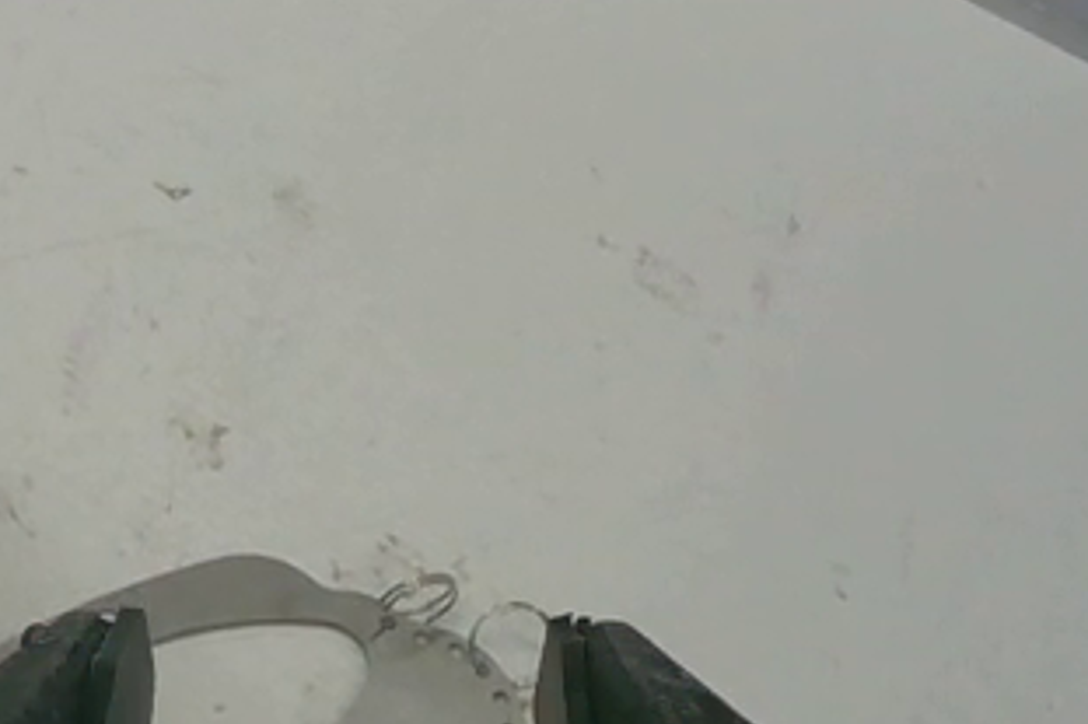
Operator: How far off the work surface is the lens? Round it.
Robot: around 14 inches
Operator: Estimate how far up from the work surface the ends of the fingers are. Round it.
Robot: around 9 inches
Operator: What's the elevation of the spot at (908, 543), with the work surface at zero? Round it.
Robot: around 0 inches
